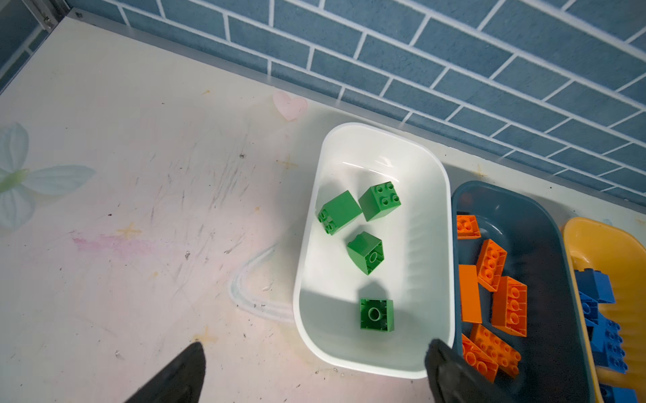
Question: How wide do my fingers need to spread to hold the square green brick at [378, 312]? Give it in centimeters. Answer in JSON.
Answer: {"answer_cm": 3.6}

Question: which of the white plastic tub at [366, 157] and the square green brick at [378, 312] does the camera see from farther away
Answer in JSON.
Answer: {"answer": "white plastic tub"}

